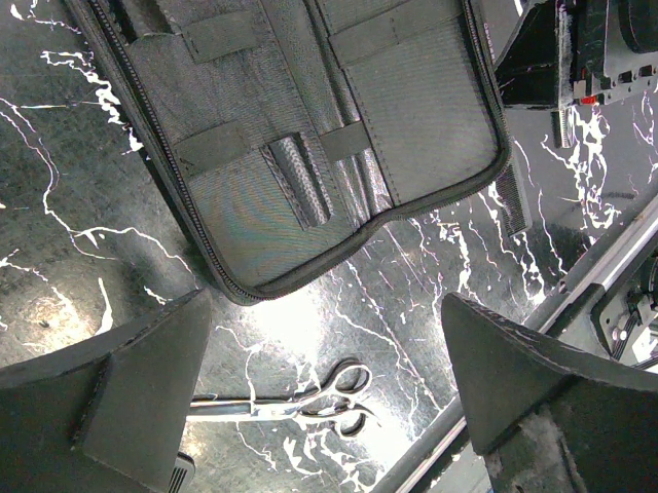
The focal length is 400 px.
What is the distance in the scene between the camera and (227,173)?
21.5 cm

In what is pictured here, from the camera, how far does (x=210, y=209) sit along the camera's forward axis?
0.210 meters

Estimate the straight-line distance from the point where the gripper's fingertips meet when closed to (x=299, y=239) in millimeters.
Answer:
95

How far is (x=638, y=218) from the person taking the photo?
16.31 inches

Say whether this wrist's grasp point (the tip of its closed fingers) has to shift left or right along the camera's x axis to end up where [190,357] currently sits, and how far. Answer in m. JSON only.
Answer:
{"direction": "left", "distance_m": 0.043}

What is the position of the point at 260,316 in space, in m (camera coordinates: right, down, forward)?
(-0.043, 0.041, 0.244)

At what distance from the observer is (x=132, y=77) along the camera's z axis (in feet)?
0.580

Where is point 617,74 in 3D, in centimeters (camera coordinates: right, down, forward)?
(15.1, -9.2, 20.8)

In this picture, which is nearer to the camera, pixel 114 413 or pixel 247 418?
pixel 114 413

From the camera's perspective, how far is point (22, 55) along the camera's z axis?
7.18 inches

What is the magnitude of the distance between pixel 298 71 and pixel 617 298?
1.225ft

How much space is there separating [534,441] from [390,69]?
0.716 ft

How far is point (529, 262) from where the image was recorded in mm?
345

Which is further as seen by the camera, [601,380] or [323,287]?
[323,287]

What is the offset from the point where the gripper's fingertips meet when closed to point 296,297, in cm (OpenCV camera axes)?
(-1.9, 1.0, 10.4)

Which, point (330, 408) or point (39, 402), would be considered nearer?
point (39, 402)

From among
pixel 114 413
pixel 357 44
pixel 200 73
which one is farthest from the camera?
pixel 357 44

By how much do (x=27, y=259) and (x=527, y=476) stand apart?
0.220 metres

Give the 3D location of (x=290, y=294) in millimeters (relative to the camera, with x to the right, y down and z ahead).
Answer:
(-25, 27, 251)

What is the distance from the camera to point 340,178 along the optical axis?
0.248 meters

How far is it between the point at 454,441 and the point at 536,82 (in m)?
0.277

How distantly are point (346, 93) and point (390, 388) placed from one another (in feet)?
0.673

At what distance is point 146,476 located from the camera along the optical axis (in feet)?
0.322

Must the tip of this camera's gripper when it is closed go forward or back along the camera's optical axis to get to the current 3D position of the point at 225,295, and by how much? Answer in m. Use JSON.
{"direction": "forward", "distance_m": 0.065}

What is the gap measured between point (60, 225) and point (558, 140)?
373mm

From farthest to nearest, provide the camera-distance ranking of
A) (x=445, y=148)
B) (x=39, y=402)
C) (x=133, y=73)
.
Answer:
(x=445, y=148) → (x=133, y=73) → (x=39, y=402)

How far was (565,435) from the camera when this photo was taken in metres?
0.073
